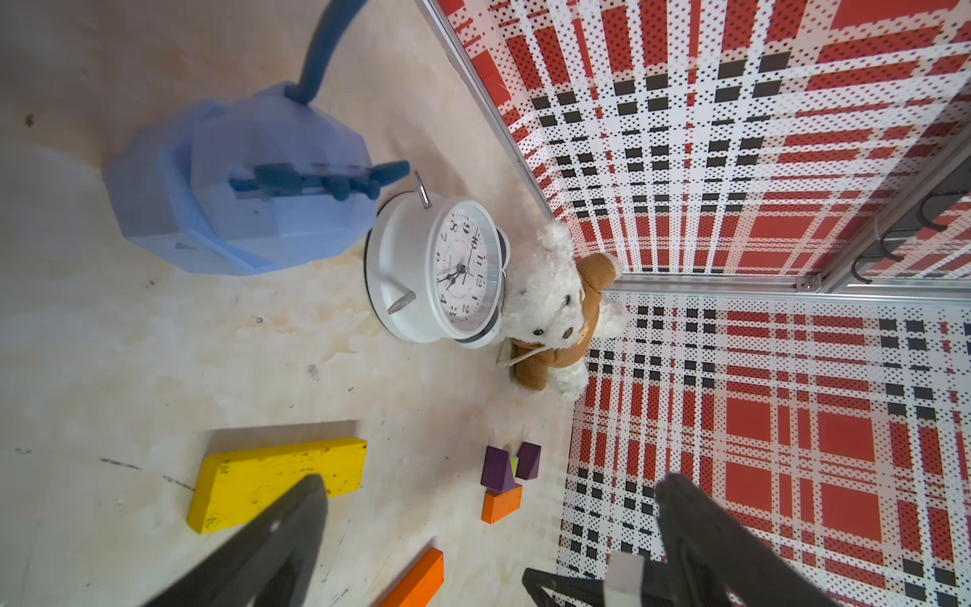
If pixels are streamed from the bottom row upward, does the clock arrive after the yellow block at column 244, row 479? Yes.
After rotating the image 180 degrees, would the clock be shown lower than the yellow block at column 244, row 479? Yes.
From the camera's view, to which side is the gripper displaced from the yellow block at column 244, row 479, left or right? Right.
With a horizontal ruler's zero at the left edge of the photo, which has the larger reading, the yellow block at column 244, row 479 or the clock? The clock.
